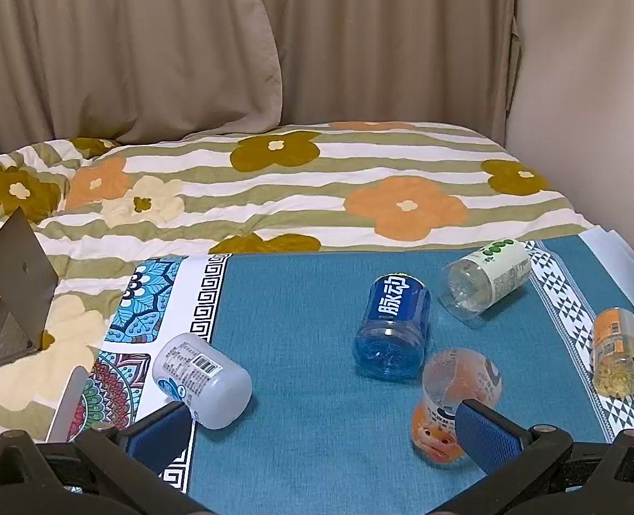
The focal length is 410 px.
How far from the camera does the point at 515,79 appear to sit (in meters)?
1.321

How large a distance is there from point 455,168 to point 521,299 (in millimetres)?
746

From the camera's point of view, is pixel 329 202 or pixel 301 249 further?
pixel 329 202

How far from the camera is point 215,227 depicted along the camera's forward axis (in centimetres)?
94.2

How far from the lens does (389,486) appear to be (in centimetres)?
28.8

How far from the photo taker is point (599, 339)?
0.351 meters

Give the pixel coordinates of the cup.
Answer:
(453,401)

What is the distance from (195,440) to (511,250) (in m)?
0.385

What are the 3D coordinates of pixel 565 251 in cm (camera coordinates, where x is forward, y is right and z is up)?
(52.8, 36.4, 1.8)

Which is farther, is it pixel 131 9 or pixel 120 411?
pixel 131 9

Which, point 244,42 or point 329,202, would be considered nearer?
point 329,202

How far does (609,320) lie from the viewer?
352mm

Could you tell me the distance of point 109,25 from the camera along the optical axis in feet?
3.875

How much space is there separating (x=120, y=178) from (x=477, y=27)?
1.357 m

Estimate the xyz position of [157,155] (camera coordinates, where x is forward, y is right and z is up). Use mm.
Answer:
(1218, -503, 337)

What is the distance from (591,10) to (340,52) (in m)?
0.884

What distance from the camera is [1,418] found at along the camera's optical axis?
20.33 inches

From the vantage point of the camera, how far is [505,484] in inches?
2.57
